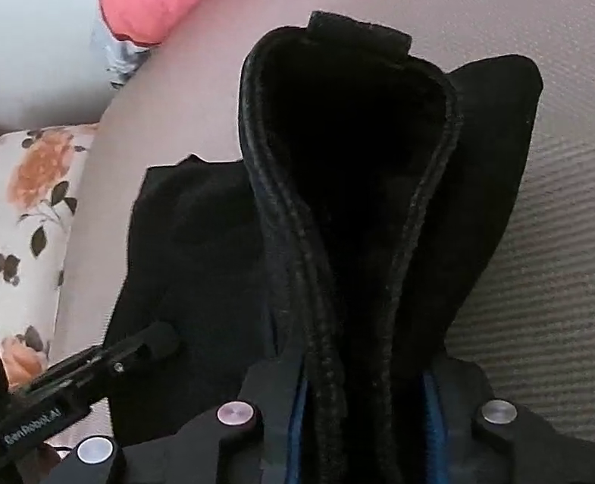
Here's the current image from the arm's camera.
How far does the spot at pixel (490,292) lie from the point of view of this shot?

approximately 156 mm

How far does the spot at pixel (414,323) lie from the point of view of this shot?

approximately 98 mm

How far does the spot at pixel (458,17) lie from the point of view of this shot?

approximately 201 mm

How far does the spot at pixel (490,353) lie from the point of view of this shot?

approximately 150 mm

